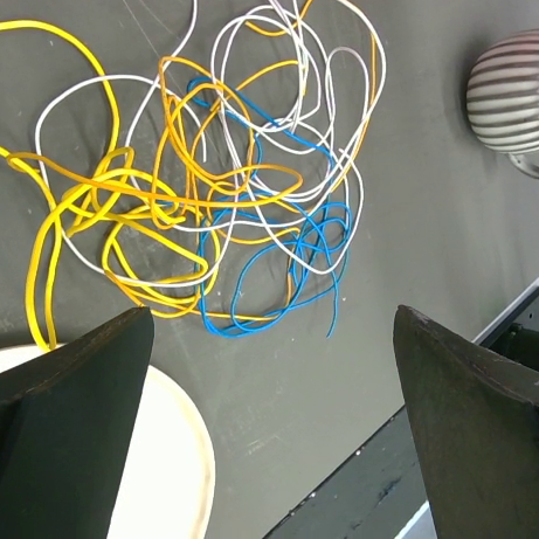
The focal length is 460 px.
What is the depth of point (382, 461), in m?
0.406
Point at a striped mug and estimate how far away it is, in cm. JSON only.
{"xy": [532, 83], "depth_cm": 34.9}
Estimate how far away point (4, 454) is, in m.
0.069
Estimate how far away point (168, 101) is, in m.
0.247
